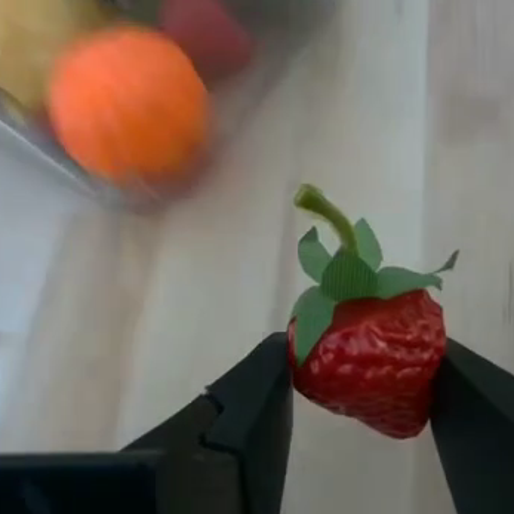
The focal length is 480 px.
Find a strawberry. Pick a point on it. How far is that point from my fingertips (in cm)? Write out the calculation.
Where the fingertips would meet: pixel (358, 355), depth ~ 11.0 cm
Strawberry: pixel (366, 338), depth ~ 9.0 cm
Ahead = object depth - fingertip depth = 9.0 - 11.0 = -2.0 cm
Right of the fingertips ~ 0.0 cm
Down from the fingertips ~ -0.7 cm
Straight-line distance = sqrt(ahead**2 + right**2 + down**2) = sqrt((-2.0)**2 + 0.0**2 + (-0.7)**2) = 2.1 cm
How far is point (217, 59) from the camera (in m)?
0.196
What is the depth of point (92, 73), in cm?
15.1
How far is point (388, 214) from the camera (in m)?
0.159
